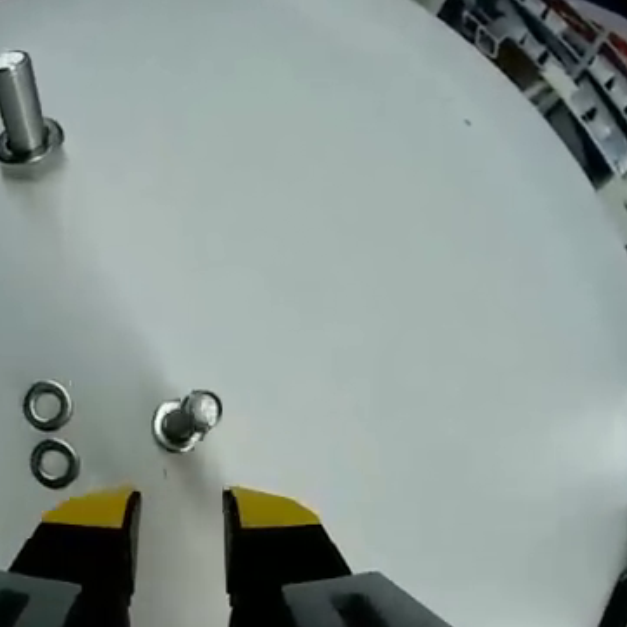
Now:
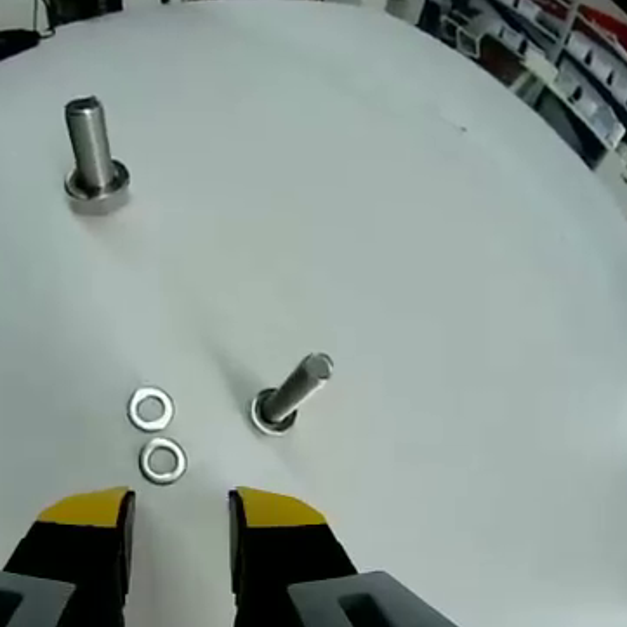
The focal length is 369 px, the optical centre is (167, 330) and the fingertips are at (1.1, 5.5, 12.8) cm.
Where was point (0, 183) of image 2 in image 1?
out of view
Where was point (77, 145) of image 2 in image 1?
[3, 104]
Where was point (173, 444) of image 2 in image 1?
[68, 446]
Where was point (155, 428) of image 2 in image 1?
[50, 427]
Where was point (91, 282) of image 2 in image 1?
[6, 256]
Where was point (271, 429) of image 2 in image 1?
[173, 445]
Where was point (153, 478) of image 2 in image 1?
[45, 480]
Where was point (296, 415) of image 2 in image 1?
[195, 437]
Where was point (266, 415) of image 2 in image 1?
[168, 430]
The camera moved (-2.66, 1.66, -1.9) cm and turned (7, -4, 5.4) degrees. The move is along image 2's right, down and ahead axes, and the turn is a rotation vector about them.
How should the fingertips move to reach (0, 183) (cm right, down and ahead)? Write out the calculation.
Match in image 1: out of view, so can't triangulate
Depth by eye ≈ 22.5 cm
Right of the camera ≈ -11.7 cm
Down from the camera ≈ -10.3 cm
Offset = (right, down, depth) - fingertips = (-11.7, -10.3, 22.5) - (1.1, 5.5, 12.8) = (-12.8, -15.8, 9.7) cm
If I closed now, would that point be between the fingertips? no
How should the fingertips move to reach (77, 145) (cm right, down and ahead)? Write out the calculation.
Match in image 1: (3, 104)
Lens distortion: too large to triangulate
Depth by eye ≈ 16.7 cm
Right of the camera ≈ -4.6 cm
Down from the camera ≈ -9.4 cm
Offset = (right, down, depth) - fingertips = (-4.6, -9.4, 16.7) - (1.1, 5.5, 12.8) = (-5.7, -14.9, 3.9) cm
If I closed now, would that point be between the fingertips? no
